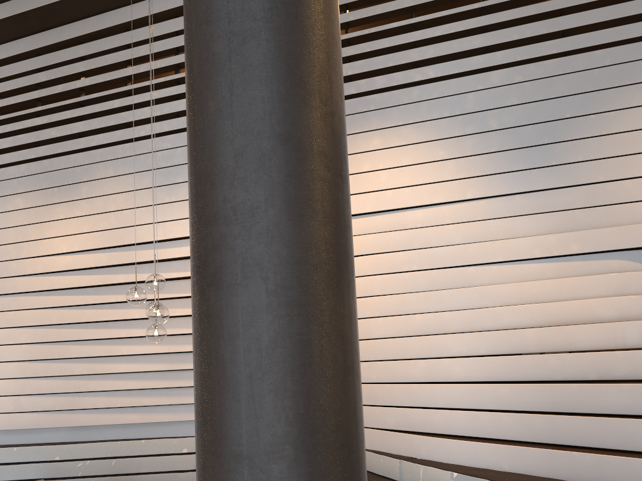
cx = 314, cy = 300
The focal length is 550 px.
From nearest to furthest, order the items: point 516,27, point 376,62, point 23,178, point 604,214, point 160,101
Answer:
point 604,214 < point 516,27 < point 376,62 < point 160,101 < point 23,178

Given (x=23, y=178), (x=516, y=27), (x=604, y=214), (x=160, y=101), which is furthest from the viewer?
(x=23, y=178)

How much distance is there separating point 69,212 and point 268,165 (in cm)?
525

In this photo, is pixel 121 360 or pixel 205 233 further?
pixel 121 360

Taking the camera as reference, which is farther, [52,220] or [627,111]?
[52,220]

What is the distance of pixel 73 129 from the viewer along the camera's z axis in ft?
19.0

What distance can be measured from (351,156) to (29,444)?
4.48 meters

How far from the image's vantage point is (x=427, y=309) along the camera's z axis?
14.6 feet

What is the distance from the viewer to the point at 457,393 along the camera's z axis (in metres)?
3.88

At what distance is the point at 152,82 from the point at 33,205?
1825 millimetres

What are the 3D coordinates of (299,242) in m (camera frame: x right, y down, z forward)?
(-0.03, -0.12, 1.11)

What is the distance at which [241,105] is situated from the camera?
114cm

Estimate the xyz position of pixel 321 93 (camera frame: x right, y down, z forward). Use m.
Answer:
(0.02, -0.45, 1.19)

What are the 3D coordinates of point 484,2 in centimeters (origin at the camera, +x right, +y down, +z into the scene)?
(142, -248, 459)

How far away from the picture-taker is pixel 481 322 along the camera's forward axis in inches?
164

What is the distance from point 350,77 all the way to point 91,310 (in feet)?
11.3

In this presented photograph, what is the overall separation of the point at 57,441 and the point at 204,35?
578 cm

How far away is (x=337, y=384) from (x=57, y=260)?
5.40m

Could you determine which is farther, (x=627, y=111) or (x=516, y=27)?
(x=516, y=27)

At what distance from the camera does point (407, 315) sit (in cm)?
445

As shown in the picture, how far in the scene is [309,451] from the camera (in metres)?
1.07

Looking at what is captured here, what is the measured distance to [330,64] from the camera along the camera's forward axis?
1.23 m

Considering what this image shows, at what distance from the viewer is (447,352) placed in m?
4.16
